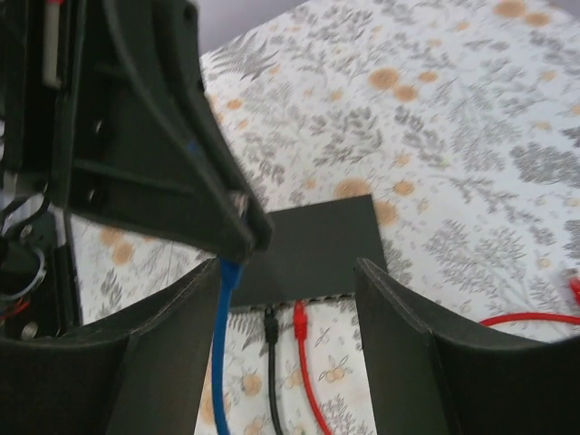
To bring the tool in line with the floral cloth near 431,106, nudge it right.
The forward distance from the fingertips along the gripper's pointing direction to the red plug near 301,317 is sixty-one millimetres.
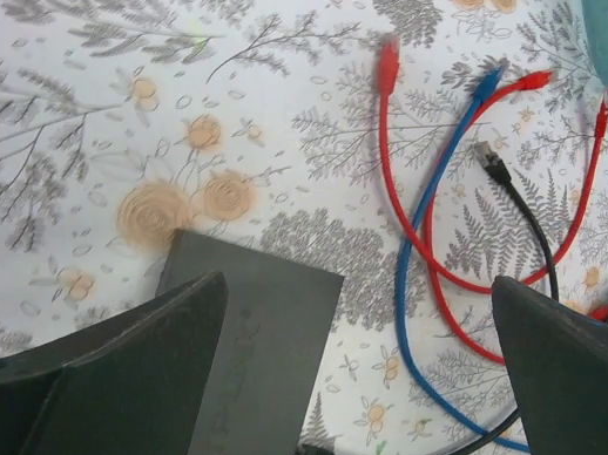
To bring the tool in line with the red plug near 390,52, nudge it right.
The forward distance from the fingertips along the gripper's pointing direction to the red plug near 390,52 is two hundred thirteen millimetres.
